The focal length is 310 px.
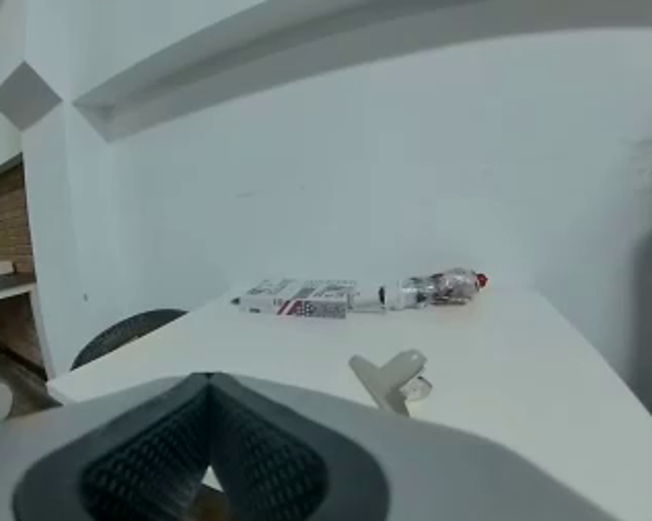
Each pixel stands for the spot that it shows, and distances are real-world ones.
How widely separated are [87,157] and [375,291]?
1050 millimetres

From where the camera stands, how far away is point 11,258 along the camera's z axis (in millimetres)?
1349

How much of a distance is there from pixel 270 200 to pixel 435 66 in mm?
533

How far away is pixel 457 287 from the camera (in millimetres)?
699

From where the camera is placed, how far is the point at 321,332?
61.5 cm

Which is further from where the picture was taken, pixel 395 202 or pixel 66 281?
pixel 66 281

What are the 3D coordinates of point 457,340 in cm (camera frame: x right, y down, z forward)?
(22.7, 13.5, 54.9)

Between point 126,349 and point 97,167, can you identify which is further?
point 97,167

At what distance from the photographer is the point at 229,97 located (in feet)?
2.63

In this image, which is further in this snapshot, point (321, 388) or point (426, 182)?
point (426, 182)

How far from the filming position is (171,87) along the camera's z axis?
2.721 ft

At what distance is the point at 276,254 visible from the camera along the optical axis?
0.87m

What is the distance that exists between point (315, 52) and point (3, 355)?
2971 millimetres

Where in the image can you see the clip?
(391, 377)

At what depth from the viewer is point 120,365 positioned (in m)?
0.45

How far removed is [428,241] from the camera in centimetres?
77.3

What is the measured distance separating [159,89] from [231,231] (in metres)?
0.56

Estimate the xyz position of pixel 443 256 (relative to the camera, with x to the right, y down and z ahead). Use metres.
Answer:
(0.278, -0.007, 0.772)
